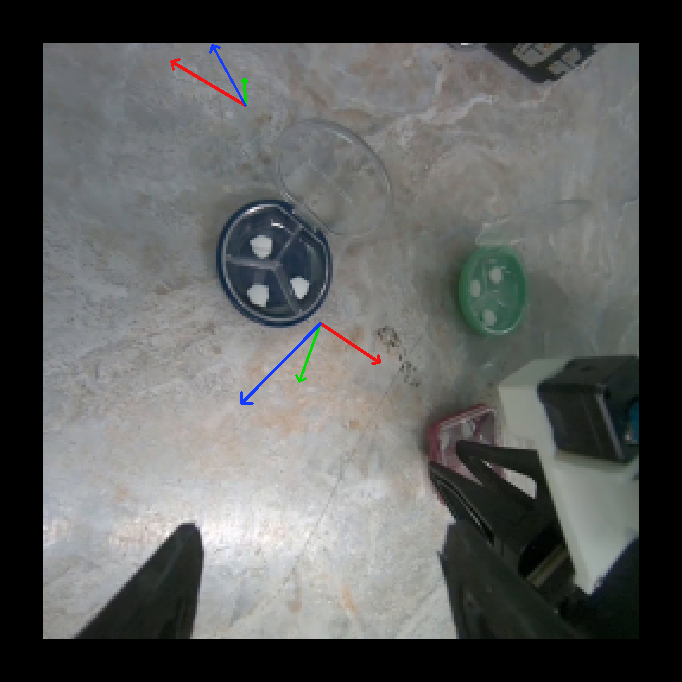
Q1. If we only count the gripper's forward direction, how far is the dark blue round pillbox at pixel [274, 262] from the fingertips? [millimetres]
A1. Around 159 mm forward.

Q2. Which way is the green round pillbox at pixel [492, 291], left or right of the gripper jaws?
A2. Right, that's it.

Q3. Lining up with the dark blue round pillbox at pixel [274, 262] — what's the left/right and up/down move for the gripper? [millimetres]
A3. Roughly 32 mm to the left and 33 mm up.

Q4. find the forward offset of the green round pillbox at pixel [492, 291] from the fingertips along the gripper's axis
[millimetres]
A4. It's 224 mm.

